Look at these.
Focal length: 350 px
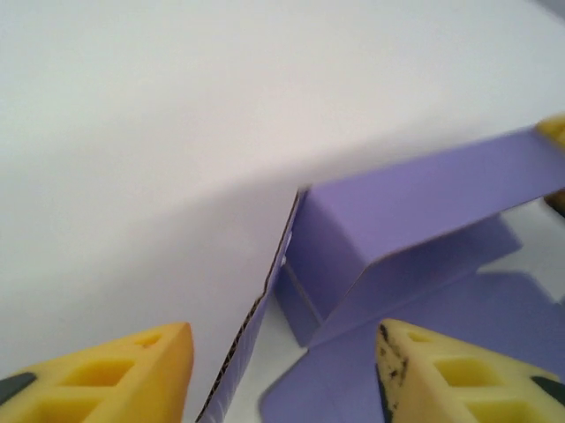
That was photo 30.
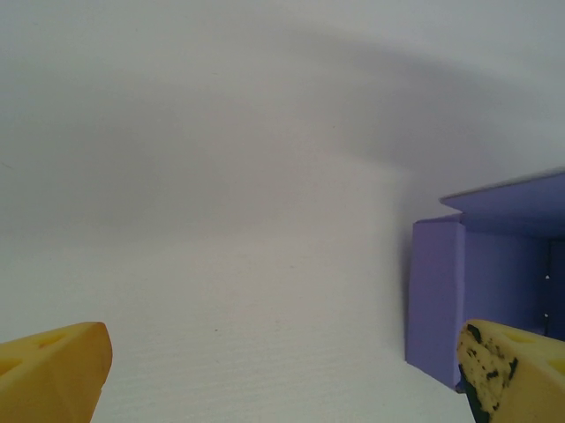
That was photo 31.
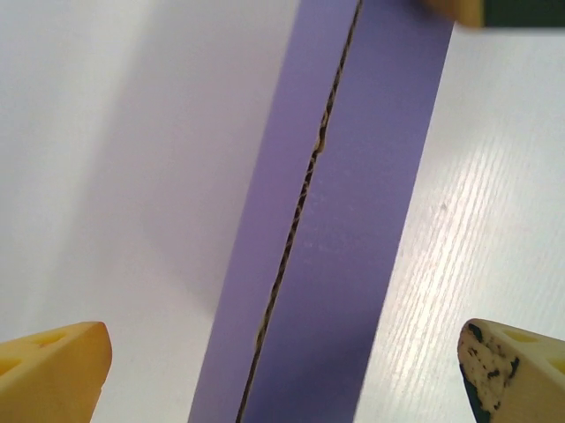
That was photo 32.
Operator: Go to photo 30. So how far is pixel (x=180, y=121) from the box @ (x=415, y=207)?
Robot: 19.8 cm
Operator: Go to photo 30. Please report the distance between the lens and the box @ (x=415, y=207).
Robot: 14.1 cm
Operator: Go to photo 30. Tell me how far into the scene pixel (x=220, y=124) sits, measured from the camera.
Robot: 27.6 cm
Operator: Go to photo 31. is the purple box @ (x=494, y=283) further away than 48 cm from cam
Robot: no
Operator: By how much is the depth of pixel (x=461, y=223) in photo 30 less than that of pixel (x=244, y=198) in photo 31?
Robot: 8.9 cm
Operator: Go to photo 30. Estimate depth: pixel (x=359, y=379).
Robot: 19.5 cm
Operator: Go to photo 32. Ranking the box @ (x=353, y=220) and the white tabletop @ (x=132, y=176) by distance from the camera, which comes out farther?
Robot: the white tabletop
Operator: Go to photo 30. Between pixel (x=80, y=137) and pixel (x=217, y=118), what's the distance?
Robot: 10.1 cm
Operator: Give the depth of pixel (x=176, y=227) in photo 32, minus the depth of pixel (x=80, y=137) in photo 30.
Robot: -4.0 cm
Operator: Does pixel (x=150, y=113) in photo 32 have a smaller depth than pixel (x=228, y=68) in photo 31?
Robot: yes
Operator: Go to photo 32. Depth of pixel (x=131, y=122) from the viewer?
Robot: 20.6 cm
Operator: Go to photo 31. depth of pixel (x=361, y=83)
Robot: 29.1 cm
